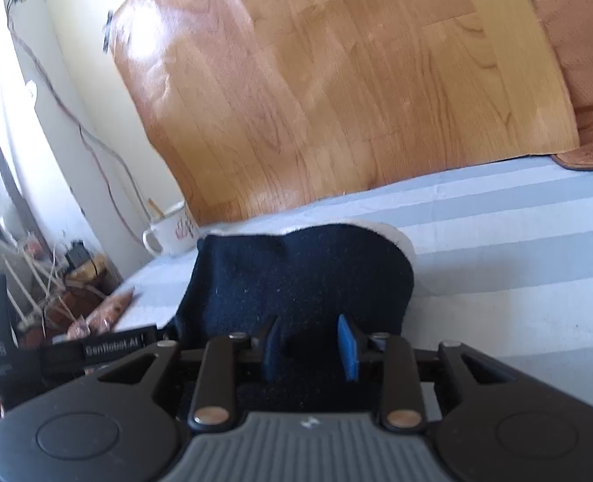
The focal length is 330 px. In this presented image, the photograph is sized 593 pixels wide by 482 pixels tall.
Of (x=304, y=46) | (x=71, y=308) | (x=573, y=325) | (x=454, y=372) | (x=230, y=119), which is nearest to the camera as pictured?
(x=454, y=372)

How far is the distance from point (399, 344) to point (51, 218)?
1.026 meters

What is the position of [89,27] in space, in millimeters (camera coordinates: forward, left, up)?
(543, 507, 516)

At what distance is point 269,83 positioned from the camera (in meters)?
0.447

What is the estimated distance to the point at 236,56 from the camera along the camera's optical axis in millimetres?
442

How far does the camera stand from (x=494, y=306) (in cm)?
19.7

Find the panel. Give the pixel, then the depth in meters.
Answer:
[337,86], 0.410 meters

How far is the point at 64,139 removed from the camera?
64.5 centimetres

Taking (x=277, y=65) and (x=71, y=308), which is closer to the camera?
(x=277, y=65)

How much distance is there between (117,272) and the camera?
0.717 metres

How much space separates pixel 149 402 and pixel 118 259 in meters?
0.784

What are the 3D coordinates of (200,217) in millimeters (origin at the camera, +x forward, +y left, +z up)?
(677, 206, 50)

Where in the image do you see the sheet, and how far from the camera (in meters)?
(534,279), 0.195 meters

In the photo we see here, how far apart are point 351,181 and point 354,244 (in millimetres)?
319

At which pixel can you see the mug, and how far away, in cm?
(171, 233), 56.1 cm

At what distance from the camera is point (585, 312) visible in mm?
145

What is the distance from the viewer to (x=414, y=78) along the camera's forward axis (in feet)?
1.166

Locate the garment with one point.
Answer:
(298, 279)

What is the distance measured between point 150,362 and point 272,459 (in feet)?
0.164

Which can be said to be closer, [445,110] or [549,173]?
[549,173]

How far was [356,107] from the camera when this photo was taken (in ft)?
1.357
